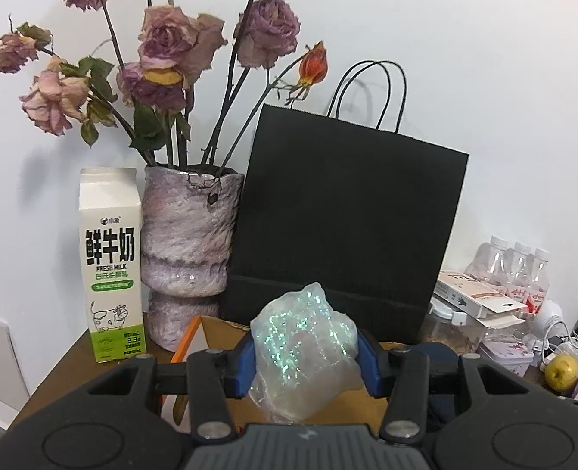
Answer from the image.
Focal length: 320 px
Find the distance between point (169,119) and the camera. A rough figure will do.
It's roughly 30 centimetres from the lens.
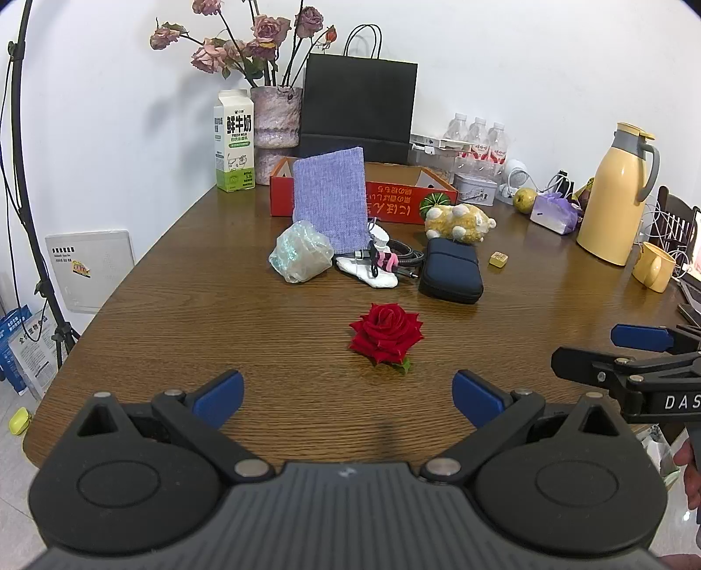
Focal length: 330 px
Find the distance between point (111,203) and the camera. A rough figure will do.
It's roughly 79 centimetres from the lens.
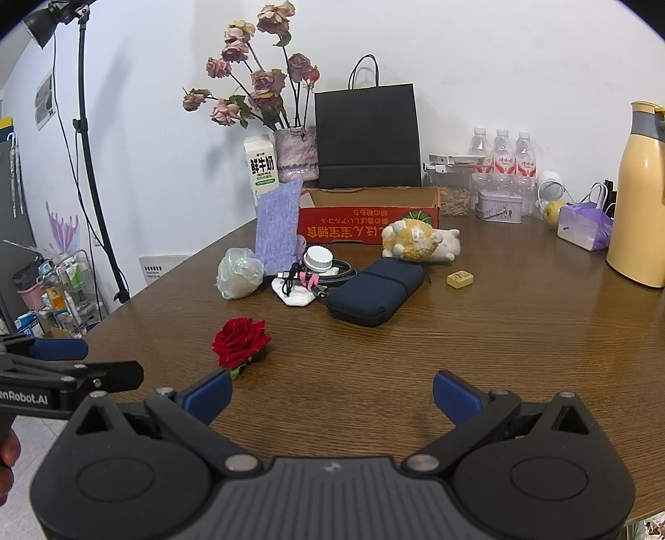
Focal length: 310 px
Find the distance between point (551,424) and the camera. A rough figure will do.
It's roughly 6 centimetres from the lens.
